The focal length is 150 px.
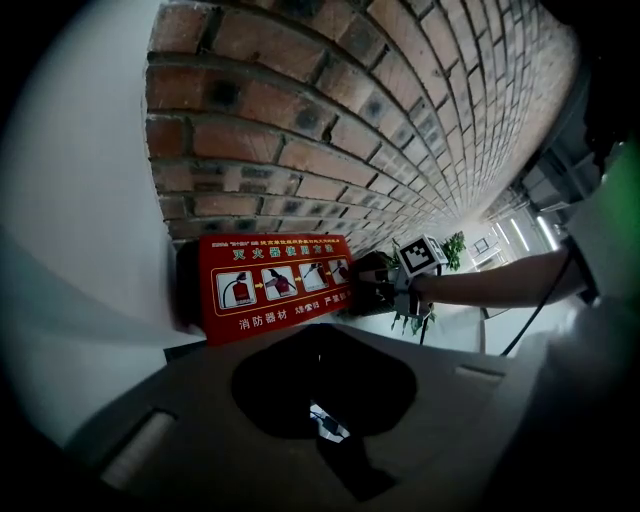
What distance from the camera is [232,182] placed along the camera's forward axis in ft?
0.68

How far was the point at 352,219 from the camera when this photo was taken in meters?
0.49

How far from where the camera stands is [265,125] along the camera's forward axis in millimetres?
153

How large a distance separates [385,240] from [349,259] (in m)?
0.66

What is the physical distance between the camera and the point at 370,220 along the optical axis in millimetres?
560

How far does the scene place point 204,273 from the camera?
0.713 feet

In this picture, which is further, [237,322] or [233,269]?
[233,269]

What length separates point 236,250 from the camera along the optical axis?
26.4cm

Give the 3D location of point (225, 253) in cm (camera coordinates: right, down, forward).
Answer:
(-17.1, -0.1, 25.1)

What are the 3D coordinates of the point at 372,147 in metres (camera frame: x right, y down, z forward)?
(0.104, -0.207, 0.249)

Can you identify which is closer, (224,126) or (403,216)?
(224,126)

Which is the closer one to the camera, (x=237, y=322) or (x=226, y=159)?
(x=226, y=159)

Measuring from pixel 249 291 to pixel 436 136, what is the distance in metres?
0.54

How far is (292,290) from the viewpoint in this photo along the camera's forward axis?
289 millimetres

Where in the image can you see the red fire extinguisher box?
[272, 286]

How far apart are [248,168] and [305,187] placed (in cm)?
11.9

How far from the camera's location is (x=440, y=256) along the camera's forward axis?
240 millimetres

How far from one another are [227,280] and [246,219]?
133mm

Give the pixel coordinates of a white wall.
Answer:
(81, 201)

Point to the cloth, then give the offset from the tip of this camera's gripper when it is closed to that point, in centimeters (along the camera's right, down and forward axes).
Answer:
(365, 283), offset (10.5, 1.9, 24.2)
